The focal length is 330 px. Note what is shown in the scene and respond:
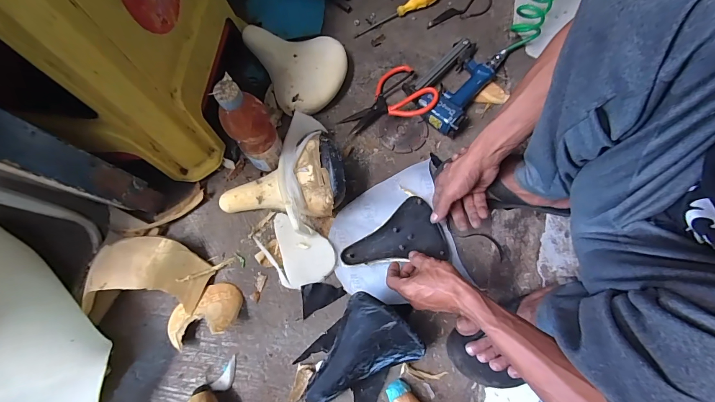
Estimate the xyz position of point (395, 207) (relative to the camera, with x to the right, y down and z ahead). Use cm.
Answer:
(7.0, 1.1, 60.9)

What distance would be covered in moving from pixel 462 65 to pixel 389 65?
15.3cm

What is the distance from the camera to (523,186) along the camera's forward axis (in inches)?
21.63

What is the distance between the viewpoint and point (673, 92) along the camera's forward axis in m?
0.245

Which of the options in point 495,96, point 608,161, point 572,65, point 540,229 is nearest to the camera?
point 572,65

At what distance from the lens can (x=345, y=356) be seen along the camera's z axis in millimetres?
494

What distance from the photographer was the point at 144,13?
0.422 metres

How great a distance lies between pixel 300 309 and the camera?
0.567 meters

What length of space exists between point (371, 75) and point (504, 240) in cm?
42.4

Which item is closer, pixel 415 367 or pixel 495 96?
pixel 415 367

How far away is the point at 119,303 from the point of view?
0.554 m

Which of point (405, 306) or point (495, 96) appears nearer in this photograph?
point (405, 306)

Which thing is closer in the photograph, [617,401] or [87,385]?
[617,401]

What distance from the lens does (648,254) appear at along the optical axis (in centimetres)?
32.3

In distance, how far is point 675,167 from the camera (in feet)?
1.038

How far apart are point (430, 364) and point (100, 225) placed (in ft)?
1.985

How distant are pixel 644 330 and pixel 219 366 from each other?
0.554 metres

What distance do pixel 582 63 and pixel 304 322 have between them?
0.509 meters

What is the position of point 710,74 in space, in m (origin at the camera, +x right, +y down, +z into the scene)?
(0.234, -0.084, 0.218)

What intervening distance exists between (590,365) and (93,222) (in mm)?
702

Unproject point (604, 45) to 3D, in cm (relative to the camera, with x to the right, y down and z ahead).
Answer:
(18.4, -11.6, 24.5)

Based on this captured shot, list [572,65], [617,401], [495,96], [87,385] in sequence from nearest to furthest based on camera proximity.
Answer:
[617,401] → [572,65] → [87,385] → [495,96]

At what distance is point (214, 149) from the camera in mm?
607
